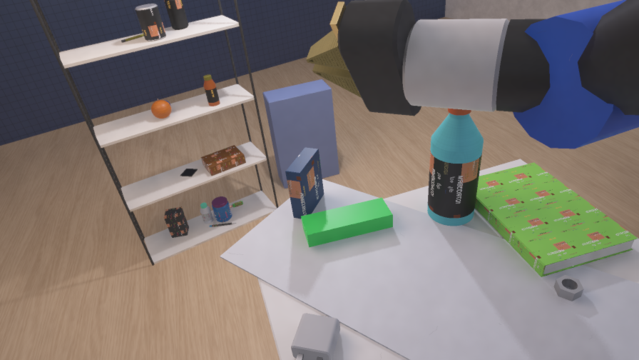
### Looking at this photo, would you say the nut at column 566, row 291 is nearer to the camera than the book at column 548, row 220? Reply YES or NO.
YES

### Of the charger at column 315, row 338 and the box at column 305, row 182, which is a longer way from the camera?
That's the box.

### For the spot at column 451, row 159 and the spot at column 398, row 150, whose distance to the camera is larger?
The spot at column 398, row 150 is further away.

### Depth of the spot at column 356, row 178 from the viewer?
About 221.3 centimeters from the camera.

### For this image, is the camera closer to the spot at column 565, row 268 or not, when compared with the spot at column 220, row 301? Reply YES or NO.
YES

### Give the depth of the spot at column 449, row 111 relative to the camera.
55.4 centimeters or so.

